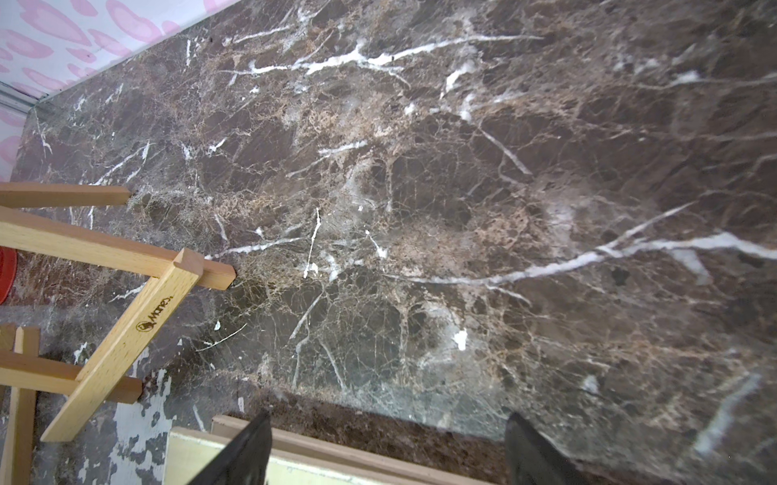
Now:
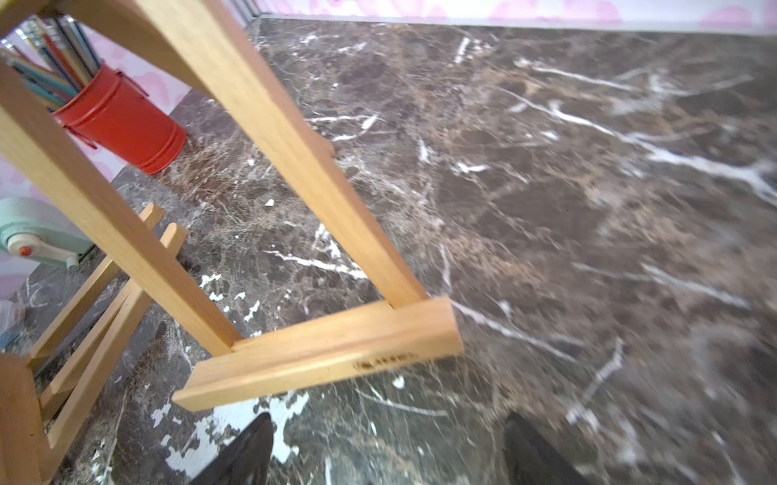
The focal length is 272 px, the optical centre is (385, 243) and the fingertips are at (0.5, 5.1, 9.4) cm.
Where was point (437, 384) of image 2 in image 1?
[237, 310]
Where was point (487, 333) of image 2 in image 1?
[254, 256]
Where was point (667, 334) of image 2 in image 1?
[337, 187]
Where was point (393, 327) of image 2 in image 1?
[156, 288]
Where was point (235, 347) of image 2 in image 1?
[78, 377]
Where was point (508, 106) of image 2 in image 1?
[226, 83]
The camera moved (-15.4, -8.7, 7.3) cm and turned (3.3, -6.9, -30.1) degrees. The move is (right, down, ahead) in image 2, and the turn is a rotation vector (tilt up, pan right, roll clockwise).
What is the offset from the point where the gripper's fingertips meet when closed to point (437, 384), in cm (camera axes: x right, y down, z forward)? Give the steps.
In image 1: (237, 310)
Lens distortion: small
Corrected for the turn = (237, 310) rotated by (-3.3, 6.9, 30.1) degrees = (258, 250)
Shift in x = 258 - 437 = -179 px
Pixels from centre = 258 - 385 = -127 px
Depth = (focal length * move right - pixels from centre * move ahead) / shift = (272 * (-15.4) - (-127) * 7.3) / (-179) = (-4188.8 - (-927.1)) / (-179) = -3261.7 / (-179) = 18.2 cm
Right of the camera ~ 3.5 cm
Down from the camera ~ 8.9 cm
From the fingertips = (right, down, depth) - fingertips = (3.5, 8.9, 18.2) - (0.5, 5.1, 9.4) = (3.0, 3.8, 8.8) cm
If I closed now, would that point be between the fingertips? no
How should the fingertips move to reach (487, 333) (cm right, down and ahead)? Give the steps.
In image 1: (254, 256)
Lens distortion: small
Corrected for the turn = (254, 256) rotated by (-3.3, 6.9, 30.1) degrees = (298, 214)
Shift in x = 298 - 487 = -189 px
Pixels from centre = 298 - 385 = -87 px
Depth = (focal length * move right - pixels from centre * move ahead) / shift = (272 * (-15.4) - (-87) * 7.3) / (-189) = (-4188.8 - (-635.1)) / (-189) = -3553.7 / (-189) = 18.8 cm
Right of the camera ~ 7.1 cm
Down from the camera ~ 5.8 cm
From the fingertips = (right, down, depth) - fingertips = (7.1, 5.8, 18.8) - (0.5, 5.1, 9.4) = (6.6, 0.7, 9.4) cm
If I closed now, would that point be between the fingertips? no
